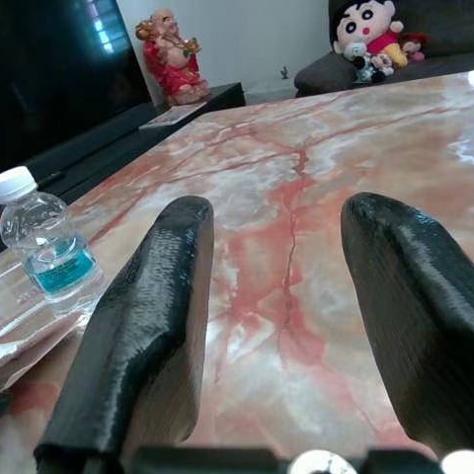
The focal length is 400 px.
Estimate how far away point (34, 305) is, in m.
0.395
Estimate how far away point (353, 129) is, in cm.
56.7
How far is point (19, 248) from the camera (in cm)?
31.0
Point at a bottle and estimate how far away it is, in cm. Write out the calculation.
Pixel: (39, 229)
Edges: (6, 172), (84, 312)
Span in the image = sqrt((84 - 6)**2 + (312 - 172)**2) = 160 px
Physical span ~ 12.7 cm
Distance from the camera = focal length * physical span / span in the image = 400 * 12.7 / 160 = 31.8 cm
